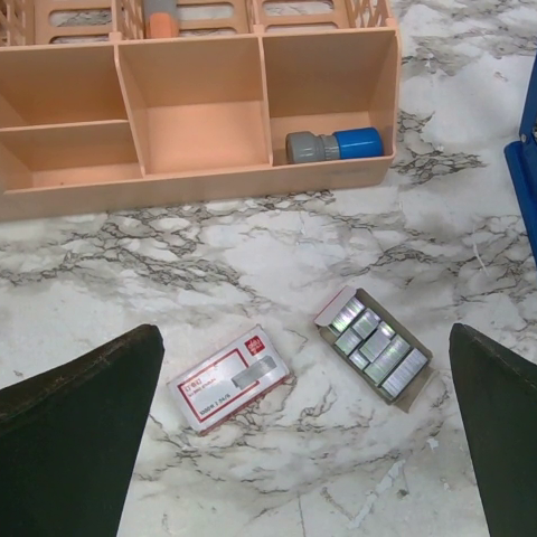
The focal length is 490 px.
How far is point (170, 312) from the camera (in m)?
0.321
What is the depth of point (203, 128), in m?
0.331
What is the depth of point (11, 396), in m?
0.089
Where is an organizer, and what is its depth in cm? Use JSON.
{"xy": [31, 114], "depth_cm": 31.2}
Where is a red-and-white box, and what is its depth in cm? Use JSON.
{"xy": [226, 383], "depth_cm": 29.9}
